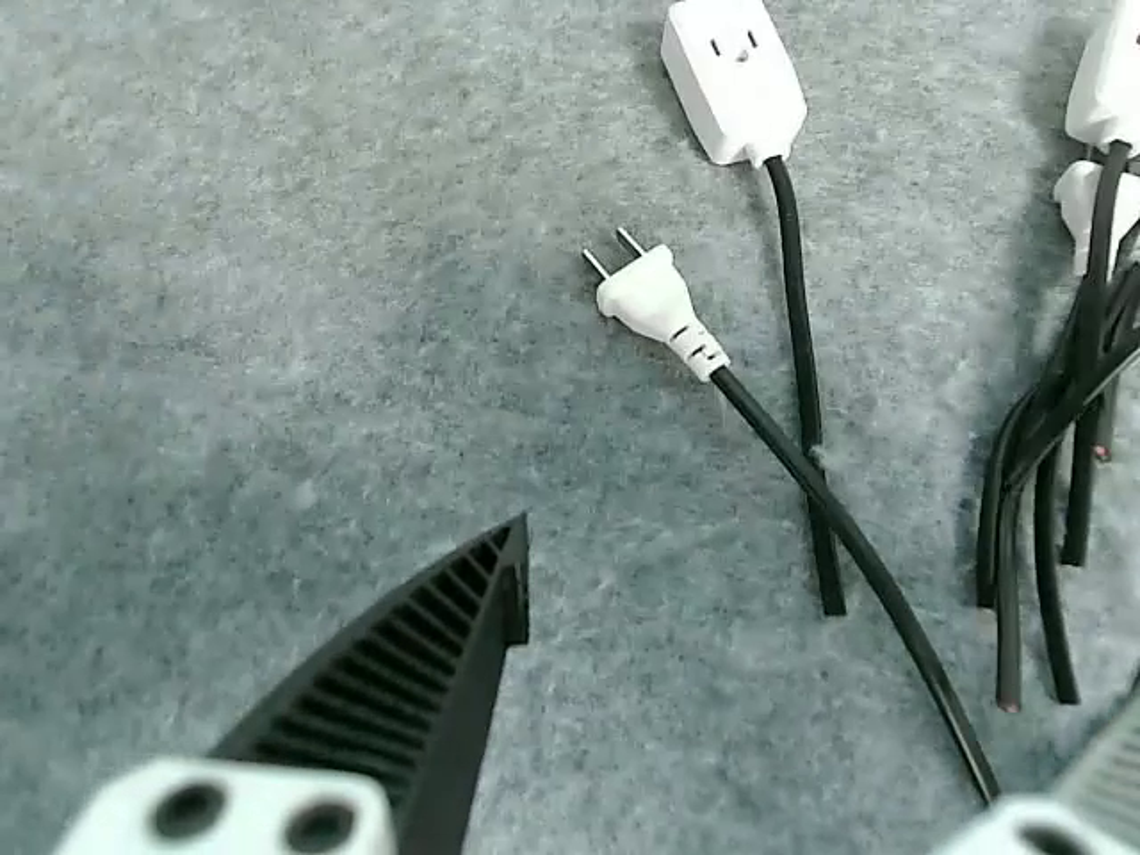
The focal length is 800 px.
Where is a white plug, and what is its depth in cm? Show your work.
Pixel: (731, 66)
Endpoints: (681, 100), (786, 55)
Size in the image = √((786 - 681)² + (100 - 55)²) = 114 px
Actual size ≈ 3.3 cm
Distance = focal length × actual size / size in the image = 800 × 3.3 / 114 = 23.2 cm
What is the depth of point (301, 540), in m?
0.204
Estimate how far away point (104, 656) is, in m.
0.194
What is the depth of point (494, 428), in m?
0.215
